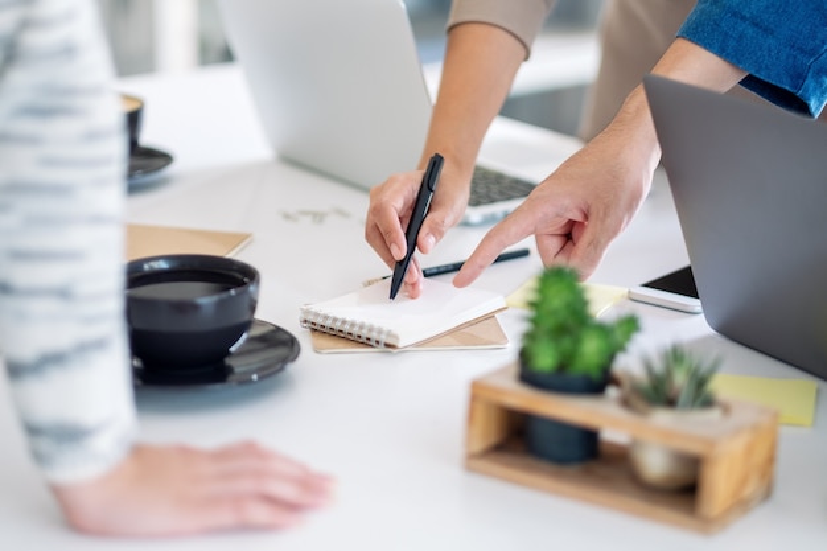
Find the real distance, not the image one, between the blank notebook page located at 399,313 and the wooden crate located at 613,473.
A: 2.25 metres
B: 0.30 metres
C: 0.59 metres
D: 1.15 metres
B: 0.30 metres
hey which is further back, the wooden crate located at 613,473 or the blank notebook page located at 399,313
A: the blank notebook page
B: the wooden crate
A: the blank notebook page
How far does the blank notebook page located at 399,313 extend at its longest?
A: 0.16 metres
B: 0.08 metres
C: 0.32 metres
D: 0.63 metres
A: 0.16 metres
